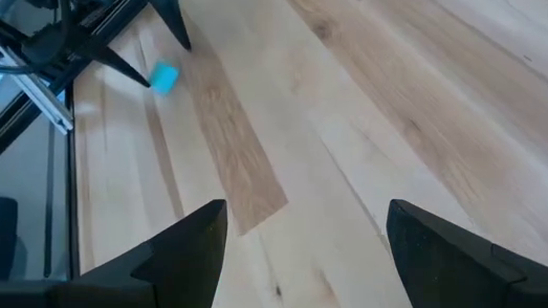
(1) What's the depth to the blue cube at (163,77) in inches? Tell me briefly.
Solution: I'd estimate 15.1 in.
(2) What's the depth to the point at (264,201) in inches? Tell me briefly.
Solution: I'd estimate 10.0 in.
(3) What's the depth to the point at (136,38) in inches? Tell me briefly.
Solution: I'd estimate 19.0 in.
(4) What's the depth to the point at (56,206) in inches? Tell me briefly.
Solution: I'd estimate 16.4 in.
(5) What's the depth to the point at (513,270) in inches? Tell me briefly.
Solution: I'd estimate 2.4 in.
